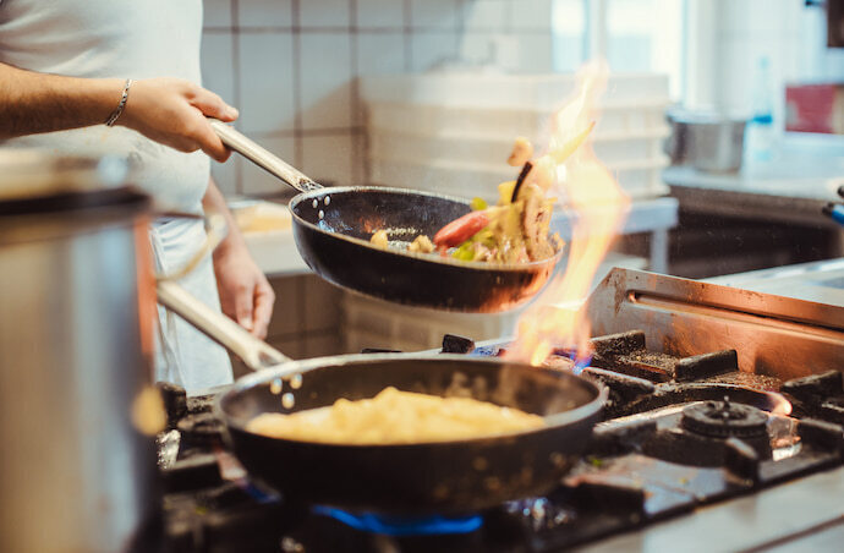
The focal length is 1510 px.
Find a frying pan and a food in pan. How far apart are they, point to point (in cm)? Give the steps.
Frying pan: pixel (404, 461), depth ≈ 105.4 cm
Food in pan: pixel (395, 421), depth ≈ 110.3 cm
Gap in the image plane ≈ 2.4 cm
Depth gap = 110.3 − 105.4 = 4.9 cm
Distance = √(gap in the image plane² + depth gap²) = √(2.4² + 4.9²) = 5.5 cm
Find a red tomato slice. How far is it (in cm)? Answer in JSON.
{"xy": [461, 229], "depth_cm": 134.4}
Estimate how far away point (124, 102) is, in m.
1.464
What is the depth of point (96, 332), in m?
1.011
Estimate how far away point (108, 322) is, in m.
1.016
